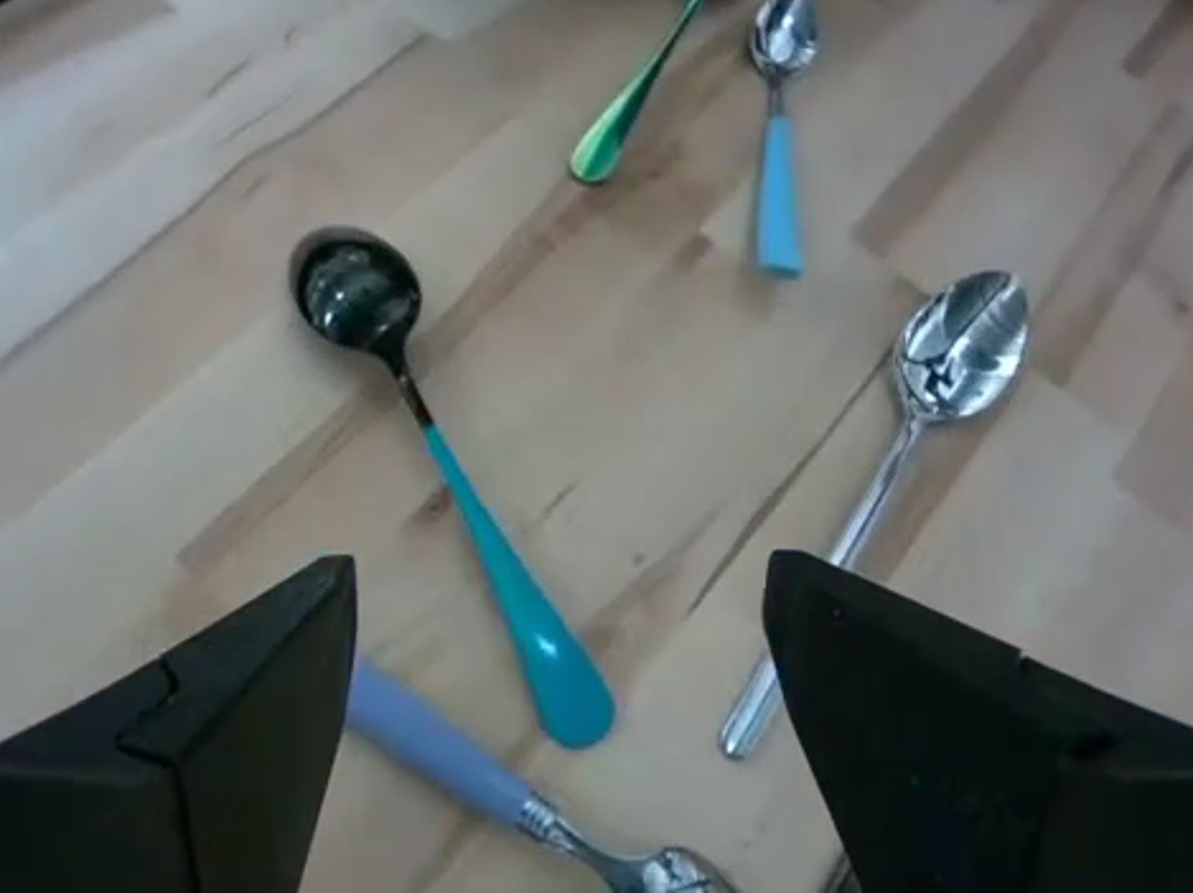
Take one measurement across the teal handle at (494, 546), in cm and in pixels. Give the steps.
Real size ≈ 10.9 cm
Edge pixels: (434, 425), (592, 742)
Size in pixels = √((592 − 434)² + (742 − 425)²) = 354 px
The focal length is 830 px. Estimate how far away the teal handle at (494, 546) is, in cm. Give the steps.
Distance from the camera = focal length × real size ÷ size in pixels = 830 × 10.9 ÷ 354 = 25.6 cm
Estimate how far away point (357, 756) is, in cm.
23.7
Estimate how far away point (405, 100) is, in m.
0.33
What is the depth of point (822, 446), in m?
0.29
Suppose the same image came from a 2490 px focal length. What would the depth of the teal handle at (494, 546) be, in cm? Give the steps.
Distance from the camera = focal length × real size ÷ size in pixels = 2490 × 10.9 ÷ 354 = 76.7 cm
